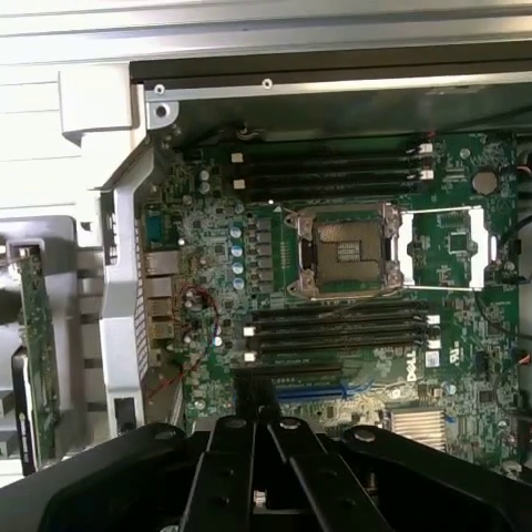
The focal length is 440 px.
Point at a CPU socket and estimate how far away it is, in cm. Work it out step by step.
Position in the image: (347, 243)
Edge pixels: (298, 254), (397, 249)
Apparent size = √((397 - 298)² + (254 - 249)²) = 99 px
Real size ≈ 8.1 cm
Distance from the camera = focal length × real size / apparent size = 440 × 8.1 / 99 = 36.0 cm
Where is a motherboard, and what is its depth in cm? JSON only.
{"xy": [333, 270], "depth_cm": 35.8}
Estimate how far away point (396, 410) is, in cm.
36.6
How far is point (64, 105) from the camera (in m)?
0.205
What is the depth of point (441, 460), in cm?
9.3
